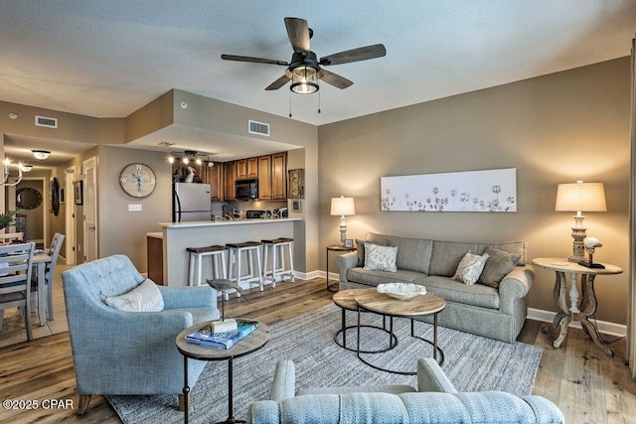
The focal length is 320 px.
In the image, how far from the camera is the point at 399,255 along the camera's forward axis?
4.30m

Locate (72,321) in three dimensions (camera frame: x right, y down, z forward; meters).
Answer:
(-1.51, 0.67, 1.96)

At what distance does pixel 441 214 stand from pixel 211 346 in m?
3.58

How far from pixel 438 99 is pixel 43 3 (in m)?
4.16

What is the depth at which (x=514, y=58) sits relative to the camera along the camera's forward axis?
314 cm

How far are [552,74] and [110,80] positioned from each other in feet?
16.2

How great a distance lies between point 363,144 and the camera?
204 inches

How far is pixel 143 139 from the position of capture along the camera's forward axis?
15.7ft

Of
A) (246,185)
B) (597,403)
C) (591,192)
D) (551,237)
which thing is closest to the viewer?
(597,403)

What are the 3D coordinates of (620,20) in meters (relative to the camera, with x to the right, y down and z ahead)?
(2.39, -1.51, 2.51)

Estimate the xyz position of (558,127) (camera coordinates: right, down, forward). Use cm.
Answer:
(265, -93, 350)

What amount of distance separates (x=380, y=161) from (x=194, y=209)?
381cm

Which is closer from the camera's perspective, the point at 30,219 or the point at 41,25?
the point at 41,25

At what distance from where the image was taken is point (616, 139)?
3189mm

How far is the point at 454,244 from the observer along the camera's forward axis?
4008 mm

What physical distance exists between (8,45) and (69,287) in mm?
2413

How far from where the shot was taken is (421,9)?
2.35m

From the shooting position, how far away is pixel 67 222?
23.4 ft

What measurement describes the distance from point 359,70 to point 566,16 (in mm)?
1754

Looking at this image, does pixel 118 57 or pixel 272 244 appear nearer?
pixel 118 57

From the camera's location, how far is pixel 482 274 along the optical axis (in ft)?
11.3

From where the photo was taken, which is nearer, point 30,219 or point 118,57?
point 118,57

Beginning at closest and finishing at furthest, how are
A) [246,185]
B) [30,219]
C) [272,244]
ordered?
[272,244] < [246,185] < [30,219]
